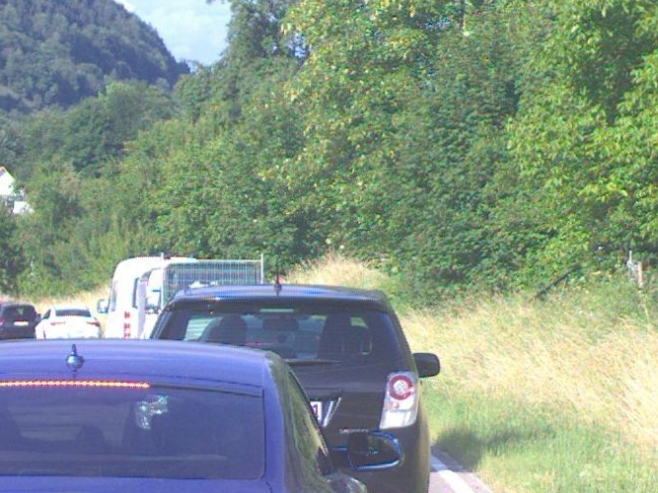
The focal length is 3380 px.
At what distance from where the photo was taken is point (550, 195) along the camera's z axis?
62813 millimetres

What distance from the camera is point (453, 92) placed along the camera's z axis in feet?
250

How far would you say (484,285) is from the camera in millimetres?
75407

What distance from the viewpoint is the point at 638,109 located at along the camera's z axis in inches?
1992

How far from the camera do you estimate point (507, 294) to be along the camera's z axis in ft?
231

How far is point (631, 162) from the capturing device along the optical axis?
5194cm

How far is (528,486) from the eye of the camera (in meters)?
27.6

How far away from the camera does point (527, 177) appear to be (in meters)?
63.1

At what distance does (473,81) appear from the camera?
75203 mm
